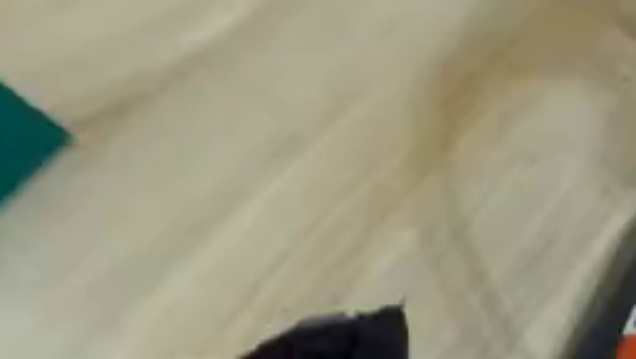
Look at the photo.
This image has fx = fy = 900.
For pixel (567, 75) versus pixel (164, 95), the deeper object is pixel (567, 75).
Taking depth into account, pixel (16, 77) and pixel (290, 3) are 9 centimeters apart.
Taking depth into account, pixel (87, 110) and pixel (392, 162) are 10 centimeters apart.
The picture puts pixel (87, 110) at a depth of 28 centimeters.
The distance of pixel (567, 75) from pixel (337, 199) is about 11 centimeters.
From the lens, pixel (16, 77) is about 28 centimeters away.
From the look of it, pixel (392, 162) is 30 centimeters from the camera.
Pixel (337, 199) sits 29 centimeters from the camera.
